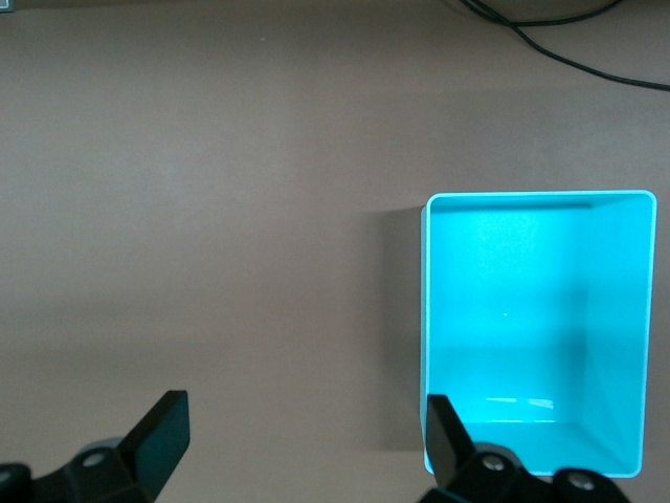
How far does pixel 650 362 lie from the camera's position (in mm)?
537

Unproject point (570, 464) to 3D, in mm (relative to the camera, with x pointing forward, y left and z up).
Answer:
(468, -271, -247)

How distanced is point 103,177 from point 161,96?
0.446 feet

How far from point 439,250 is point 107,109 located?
48.1 cm

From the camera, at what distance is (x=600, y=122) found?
0.510 m

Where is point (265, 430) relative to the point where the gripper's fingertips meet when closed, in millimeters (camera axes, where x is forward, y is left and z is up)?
(408, 91, -191)

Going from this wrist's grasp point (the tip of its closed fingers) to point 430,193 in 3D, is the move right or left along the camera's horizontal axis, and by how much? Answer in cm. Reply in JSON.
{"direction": "right", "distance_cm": 13.3}

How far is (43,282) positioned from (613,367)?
76.1cm

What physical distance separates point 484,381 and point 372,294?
19.5 cm

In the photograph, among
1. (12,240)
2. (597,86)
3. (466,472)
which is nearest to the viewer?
(466,472)

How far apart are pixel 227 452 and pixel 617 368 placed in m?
0.524

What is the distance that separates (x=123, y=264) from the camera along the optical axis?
558mm

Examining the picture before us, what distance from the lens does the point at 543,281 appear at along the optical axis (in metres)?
0.534

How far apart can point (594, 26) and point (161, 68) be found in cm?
55.3

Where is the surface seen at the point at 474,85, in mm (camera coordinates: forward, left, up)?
(513, -175, 214)

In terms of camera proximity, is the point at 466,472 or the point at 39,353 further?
the point at 39,353

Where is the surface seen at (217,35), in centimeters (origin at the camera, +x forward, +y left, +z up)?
(52.1, 15.6, 28.3)

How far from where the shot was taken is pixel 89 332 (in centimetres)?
57.0

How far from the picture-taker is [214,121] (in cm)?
53.2

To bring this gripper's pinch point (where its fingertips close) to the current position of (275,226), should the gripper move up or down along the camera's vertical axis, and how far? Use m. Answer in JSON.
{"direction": "up", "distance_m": 0.095}

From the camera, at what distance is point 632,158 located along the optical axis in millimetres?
513

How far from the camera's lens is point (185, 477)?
1.919ft

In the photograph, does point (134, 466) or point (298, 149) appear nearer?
point (134, 466)

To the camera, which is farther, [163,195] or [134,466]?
[163,195]

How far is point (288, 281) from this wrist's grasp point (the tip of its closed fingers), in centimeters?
39.0

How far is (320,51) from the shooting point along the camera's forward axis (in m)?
0.517

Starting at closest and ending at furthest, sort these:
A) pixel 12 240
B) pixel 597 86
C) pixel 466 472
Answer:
1. pixel 466 472
2. pixel 597 86
3. pixel 12 240
